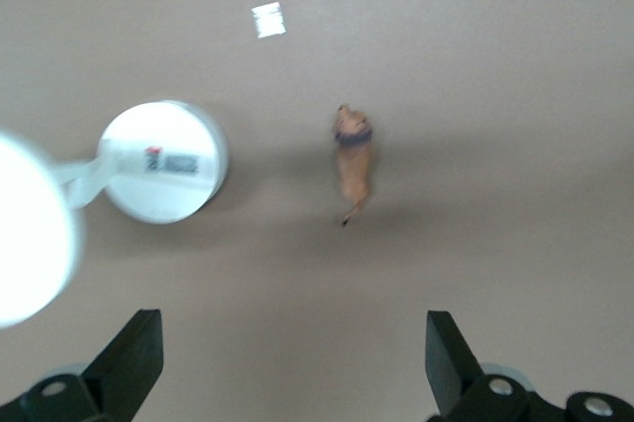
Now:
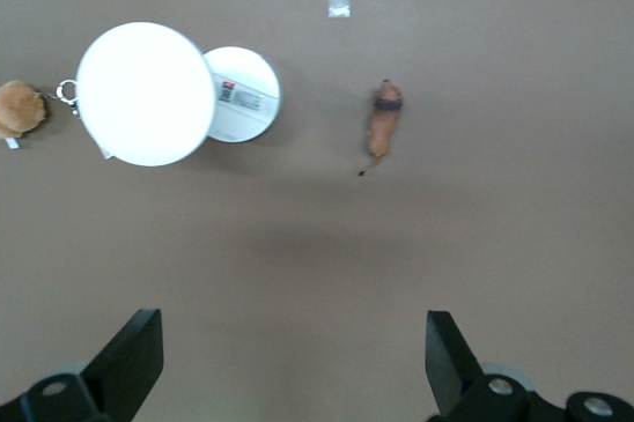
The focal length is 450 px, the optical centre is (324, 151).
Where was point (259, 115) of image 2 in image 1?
[200, 178]
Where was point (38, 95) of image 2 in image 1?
out of view
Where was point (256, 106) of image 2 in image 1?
[193, 169]
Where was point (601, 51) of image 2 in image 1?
[622, 3]
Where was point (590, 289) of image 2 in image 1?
out of view
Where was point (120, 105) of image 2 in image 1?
out of view
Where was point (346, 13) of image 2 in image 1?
[280, 28]
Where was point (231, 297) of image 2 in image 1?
[222, 398]
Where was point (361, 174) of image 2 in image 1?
[344, 223]
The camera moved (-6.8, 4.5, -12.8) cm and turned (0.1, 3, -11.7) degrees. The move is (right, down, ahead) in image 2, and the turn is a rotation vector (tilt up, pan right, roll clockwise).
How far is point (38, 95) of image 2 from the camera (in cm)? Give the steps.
Match in image 1: out of view, so can't triangulate
Depth ≈ 58.2 cm
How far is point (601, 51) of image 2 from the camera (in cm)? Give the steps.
Match in image 1: (622, 3)
Lens distortion: small
Corrected for the turn = (622, 3) rotated by (-0.1, -3, 11.7) degrees = (612, 68)
Disparity in y = 68 - 51 = 17 px
Pixels from centre = 68 - 151 = -83 px
Depth = (focal length · move down - pixels from centre · move ahead) / disparity = (450 · 4.5 - (-83) · (-12.8)) / 17 = (2025 - 1062.4) / 17 = 962.6 / 17 = 56.6 cm
